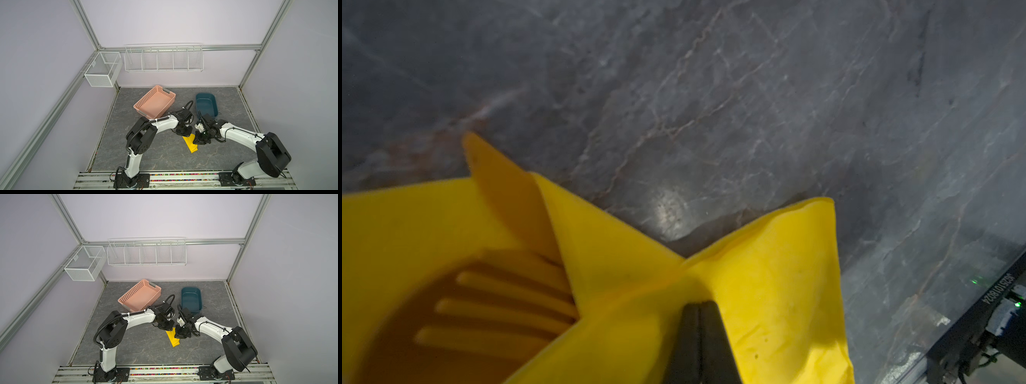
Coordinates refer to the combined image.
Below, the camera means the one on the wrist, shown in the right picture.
1. Sideways, where's the orange utensils at pixel (500, 315) compared to the fingertips? Answer in centimetres. Round it.
Left 5 cm.
2. Q: Based on the wrist camera image, which vertical direction must the end effector shift to point directly at the orange utensils at pixel (500, 315)?
Up.
